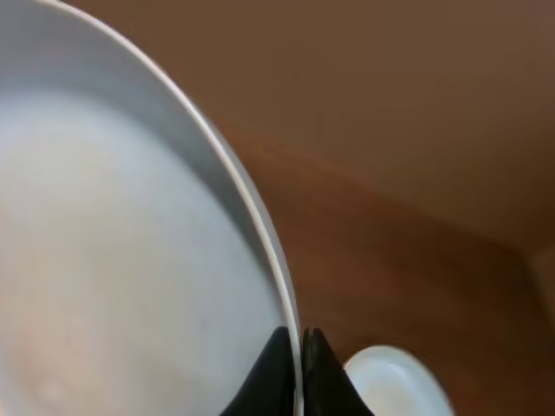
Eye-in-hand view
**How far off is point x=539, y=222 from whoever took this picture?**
I'd estimate 0.641 m.

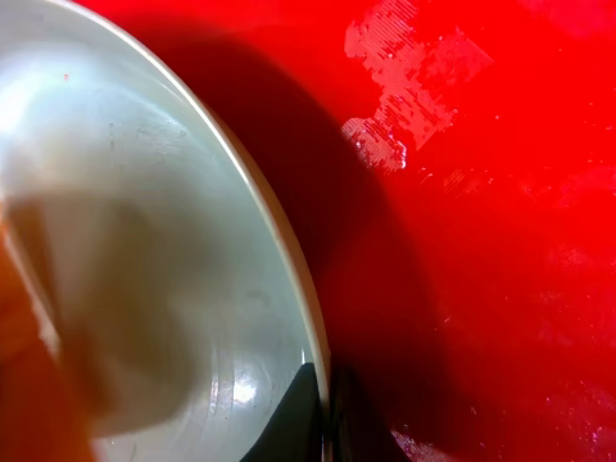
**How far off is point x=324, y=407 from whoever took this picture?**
I'd estimate 0.081 m.

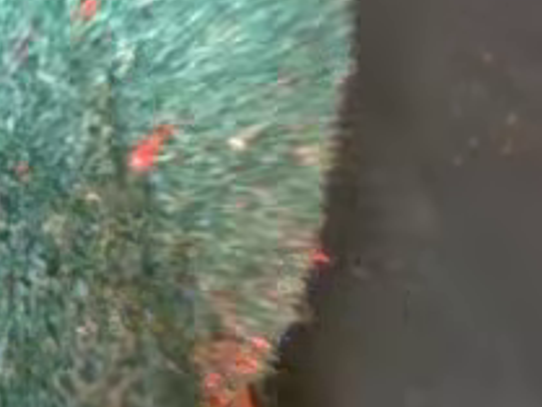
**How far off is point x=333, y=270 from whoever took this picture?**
I'd estimate 0.096 m.

